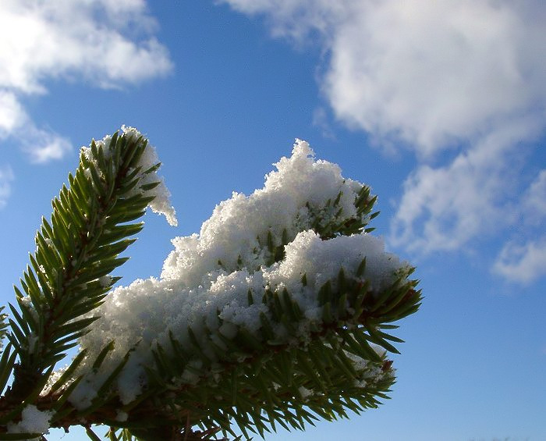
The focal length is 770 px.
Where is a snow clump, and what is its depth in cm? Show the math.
Position in the image: (236, 273)
Endpoints: (70, 400), (360, 189)
Size in pixels = sqrt((360 - 70)^2 + (400 - 189)^2) = 359 px
Actual size ≈ 12.5 cm
Distance = focal length * actual size / size in pixels = 770 * 12.5 / 359 = 26.8 cm
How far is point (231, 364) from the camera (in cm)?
24.3
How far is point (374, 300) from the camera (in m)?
0.235
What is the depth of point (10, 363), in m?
0.246
